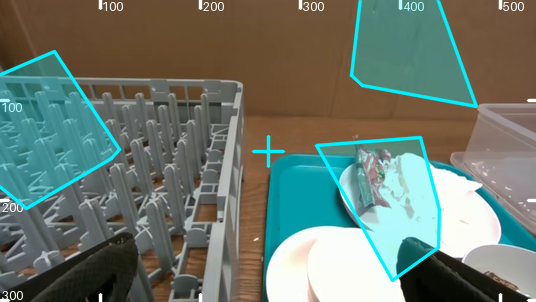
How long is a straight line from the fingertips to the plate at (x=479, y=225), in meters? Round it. Around 0.34 meters
